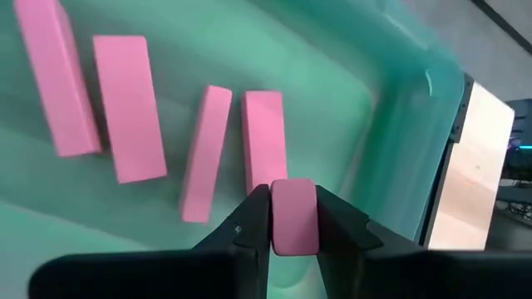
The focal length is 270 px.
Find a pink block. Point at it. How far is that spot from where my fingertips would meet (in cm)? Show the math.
Where the fingertips would meet: pixel (298, 195), depth ~ 10.9 cm
Pink block: pixel (293, 218), depth ~ 9.0 cm
Ahead = object depth - fingertip depth = 9.0 - 10.9 = -1.9 cm
Right of the fingertips ~ -0.4 cm
Down from the fingertips ~ 0.4 cm
Total distance = sqrt(ahead**2 + right**2 + down**2) = sqrt((-1.9)**2 + (-0.4)**2 + 0.4**2) = 2.0 cm
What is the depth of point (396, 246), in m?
0.06
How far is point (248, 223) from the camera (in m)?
0.07
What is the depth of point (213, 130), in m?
0.15
